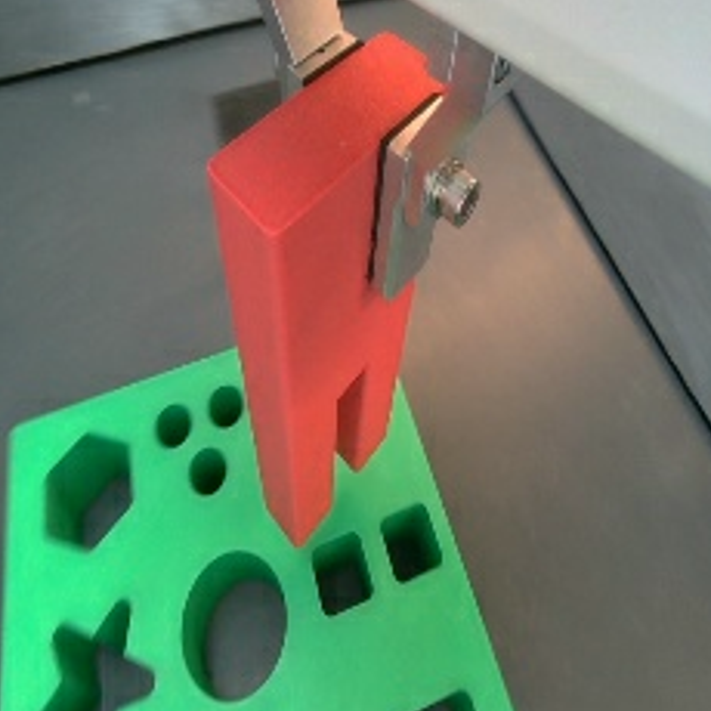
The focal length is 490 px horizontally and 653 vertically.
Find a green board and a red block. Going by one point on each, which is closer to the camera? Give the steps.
Green board: pixel (384, 622), depth ≈ 23.8 cm
Red block: pixel (295, 196), depth ≈ 10.6 cm
Comparison: 10.6 < 23.8
Answer: red block
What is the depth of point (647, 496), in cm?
31.3
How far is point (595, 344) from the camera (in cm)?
36.2
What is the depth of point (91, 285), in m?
0.388
